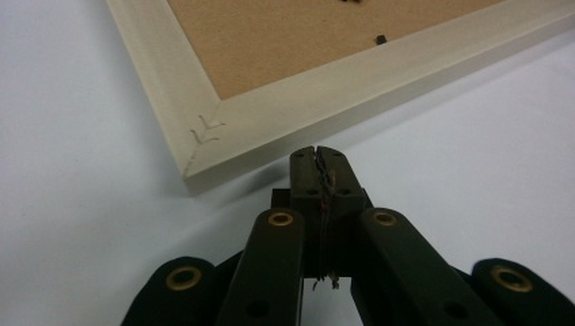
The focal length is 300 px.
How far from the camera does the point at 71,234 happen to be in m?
0.104

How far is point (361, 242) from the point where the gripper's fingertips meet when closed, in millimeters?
43

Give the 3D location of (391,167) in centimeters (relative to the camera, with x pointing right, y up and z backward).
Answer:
(4.5, -0.2, -12.9)

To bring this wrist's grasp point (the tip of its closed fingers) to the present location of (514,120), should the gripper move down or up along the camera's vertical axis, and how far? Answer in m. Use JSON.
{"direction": "up", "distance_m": 0.029}

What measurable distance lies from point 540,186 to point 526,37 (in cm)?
10.8

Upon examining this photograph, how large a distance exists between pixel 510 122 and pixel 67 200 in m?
0.200

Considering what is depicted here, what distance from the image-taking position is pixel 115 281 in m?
0.098

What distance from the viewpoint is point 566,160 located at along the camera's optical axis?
0.451 feet

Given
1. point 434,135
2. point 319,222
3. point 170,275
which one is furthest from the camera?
point 434,135

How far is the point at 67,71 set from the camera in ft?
0.429

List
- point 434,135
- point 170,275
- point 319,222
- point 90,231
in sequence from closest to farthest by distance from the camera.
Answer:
point 170,275
point 319,222
point 90,231
point 434,135

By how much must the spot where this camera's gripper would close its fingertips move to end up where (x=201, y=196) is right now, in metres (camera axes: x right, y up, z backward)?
(-0.044, -0.006, -0.004)

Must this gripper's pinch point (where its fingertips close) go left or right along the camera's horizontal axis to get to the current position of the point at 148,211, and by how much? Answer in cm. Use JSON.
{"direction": "left", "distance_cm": 6.2}

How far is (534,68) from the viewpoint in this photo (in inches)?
6.51

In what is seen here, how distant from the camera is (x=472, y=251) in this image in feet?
0.374

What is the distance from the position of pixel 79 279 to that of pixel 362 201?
9.6cm

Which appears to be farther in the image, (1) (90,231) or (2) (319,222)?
(1) (90,231)

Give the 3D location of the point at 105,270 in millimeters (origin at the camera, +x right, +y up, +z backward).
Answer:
(-62, -37, -99)

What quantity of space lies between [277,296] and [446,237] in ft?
0.302

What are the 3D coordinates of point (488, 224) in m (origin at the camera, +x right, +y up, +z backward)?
(0.082, -0.025, -0.119)

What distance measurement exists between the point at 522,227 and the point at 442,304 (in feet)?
0.333

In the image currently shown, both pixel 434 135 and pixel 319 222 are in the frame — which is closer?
pixel 319 222

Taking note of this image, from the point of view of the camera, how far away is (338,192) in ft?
0.262

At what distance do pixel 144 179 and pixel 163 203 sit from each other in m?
0.013

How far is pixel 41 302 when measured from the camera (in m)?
0.094

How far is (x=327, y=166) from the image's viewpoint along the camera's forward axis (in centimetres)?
9.3
